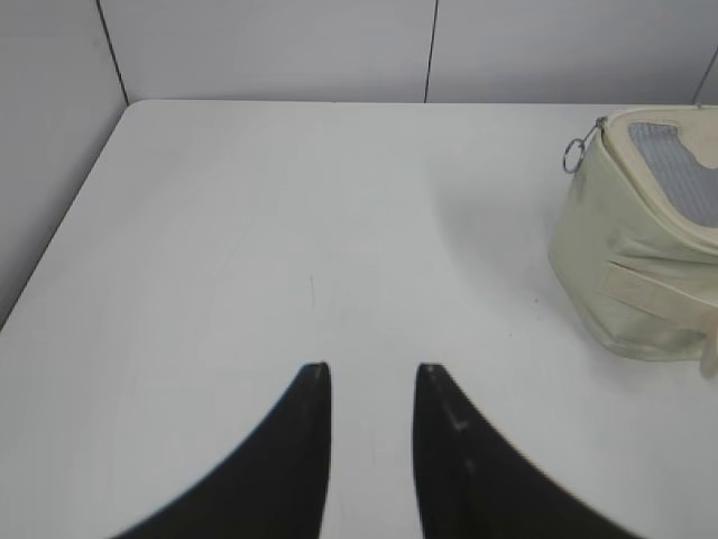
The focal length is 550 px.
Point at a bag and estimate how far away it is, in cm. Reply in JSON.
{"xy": [640, 236], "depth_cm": 36.9}
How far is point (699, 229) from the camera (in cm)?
33.9
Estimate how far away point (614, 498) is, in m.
0.355
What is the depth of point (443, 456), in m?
0.085
